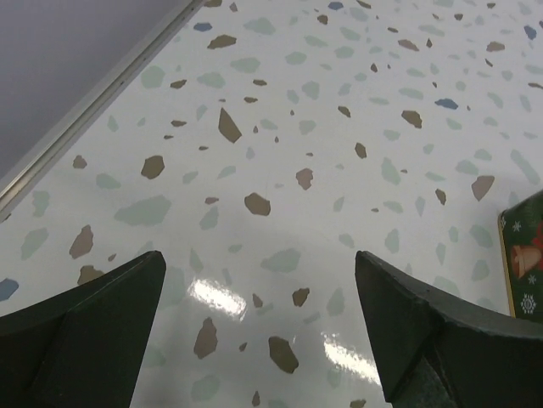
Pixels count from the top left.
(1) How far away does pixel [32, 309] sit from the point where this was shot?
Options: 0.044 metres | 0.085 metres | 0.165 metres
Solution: 0.085 metres
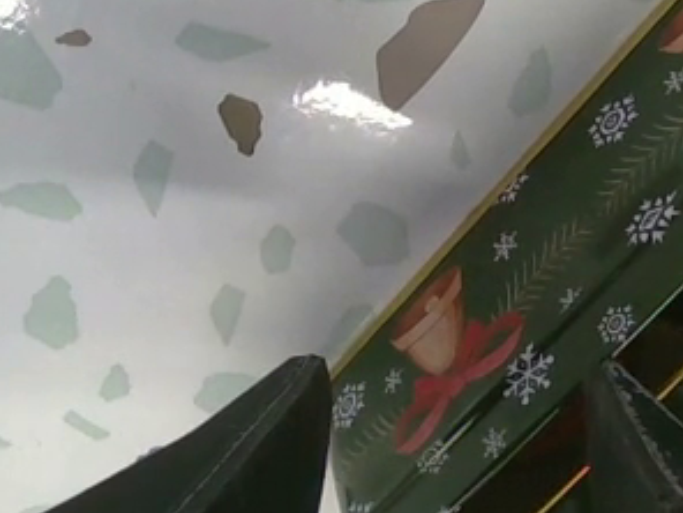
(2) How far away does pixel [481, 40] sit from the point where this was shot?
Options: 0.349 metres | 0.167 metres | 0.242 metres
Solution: 0.167 metres
